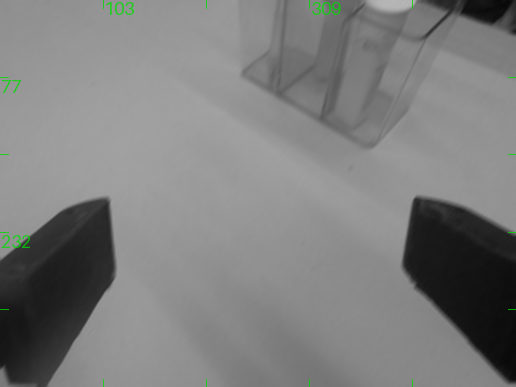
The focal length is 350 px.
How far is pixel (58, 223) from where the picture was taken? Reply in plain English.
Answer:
Looks like 3.0 inches.
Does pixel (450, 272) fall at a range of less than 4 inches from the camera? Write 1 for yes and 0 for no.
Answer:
1
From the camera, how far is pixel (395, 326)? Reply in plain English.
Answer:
Its depth is about 7.5 inches.
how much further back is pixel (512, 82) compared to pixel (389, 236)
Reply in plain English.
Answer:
I'd say 3.0 inches.
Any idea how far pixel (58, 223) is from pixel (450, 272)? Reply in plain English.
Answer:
~3.6 inches
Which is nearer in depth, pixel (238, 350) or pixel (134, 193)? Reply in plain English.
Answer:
I'd say pixel (238, 350).
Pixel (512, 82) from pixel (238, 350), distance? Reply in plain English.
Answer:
It comes to 11.6 inches.
